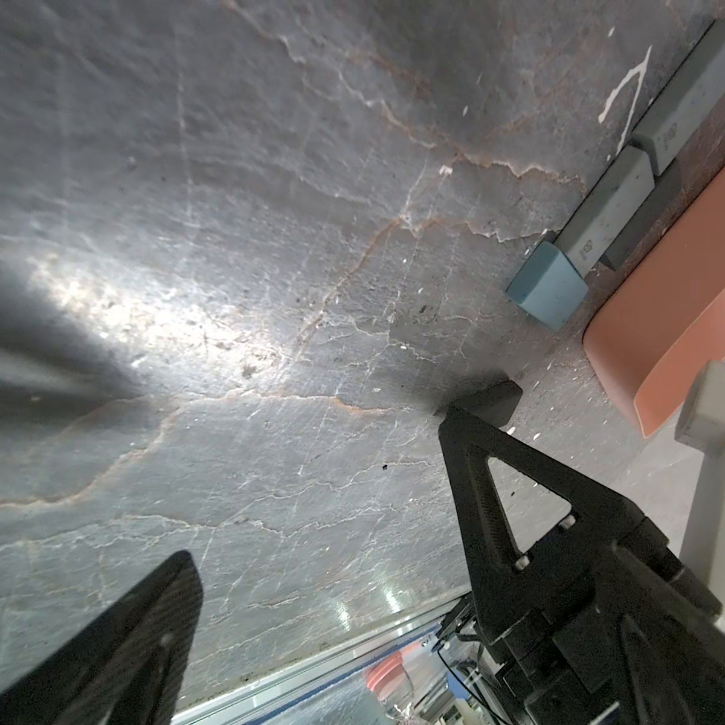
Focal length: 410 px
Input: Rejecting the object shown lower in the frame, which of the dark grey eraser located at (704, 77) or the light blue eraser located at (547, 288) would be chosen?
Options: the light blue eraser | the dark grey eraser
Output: the dark grey eraser
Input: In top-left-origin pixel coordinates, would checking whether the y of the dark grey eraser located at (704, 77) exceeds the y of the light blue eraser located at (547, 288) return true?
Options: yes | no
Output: no
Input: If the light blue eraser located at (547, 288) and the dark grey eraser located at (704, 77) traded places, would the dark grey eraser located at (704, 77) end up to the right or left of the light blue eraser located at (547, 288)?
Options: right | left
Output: left
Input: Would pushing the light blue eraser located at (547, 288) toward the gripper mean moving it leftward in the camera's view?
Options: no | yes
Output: yes
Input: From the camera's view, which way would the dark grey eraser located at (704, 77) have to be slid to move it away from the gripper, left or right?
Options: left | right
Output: right
